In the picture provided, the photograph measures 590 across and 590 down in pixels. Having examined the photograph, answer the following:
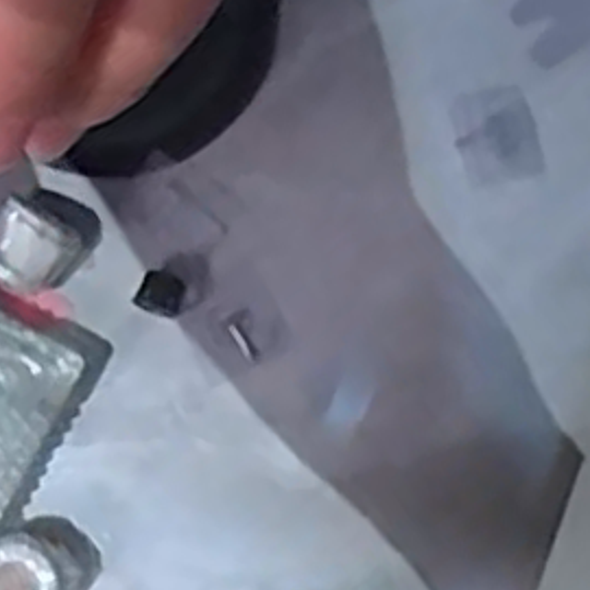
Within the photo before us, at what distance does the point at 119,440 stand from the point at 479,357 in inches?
8.77

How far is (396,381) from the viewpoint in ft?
2.469

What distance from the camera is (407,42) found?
2.489 feet

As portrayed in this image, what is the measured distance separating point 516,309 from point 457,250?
50 mm

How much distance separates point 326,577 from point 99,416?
16.3 centimetres

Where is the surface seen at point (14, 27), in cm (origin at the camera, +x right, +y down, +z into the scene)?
(-4.8, -4.5, 20.3)

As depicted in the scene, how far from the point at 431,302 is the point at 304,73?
0.161 meters

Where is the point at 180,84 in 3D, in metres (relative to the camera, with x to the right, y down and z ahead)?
(-0.074, -0.136, 0.782)

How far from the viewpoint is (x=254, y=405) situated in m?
0.743

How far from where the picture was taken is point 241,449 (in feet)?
2.436

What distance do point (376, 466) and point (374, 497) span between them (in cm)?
1.8

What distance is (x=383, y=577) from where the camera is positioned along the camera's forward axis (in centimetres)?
74.0

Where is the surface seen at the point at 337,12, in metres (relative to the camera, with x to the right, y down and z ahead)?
(0.027, -0.177, 0.757)

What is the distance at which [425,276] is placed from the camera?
0.757 m

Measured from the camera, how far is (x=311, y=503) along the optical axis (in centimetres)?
74.1

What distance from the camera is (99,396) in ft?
2.417

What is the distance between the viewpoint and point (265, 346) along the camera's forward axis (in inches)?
29.49

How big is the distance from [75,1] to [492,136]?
1.915ft
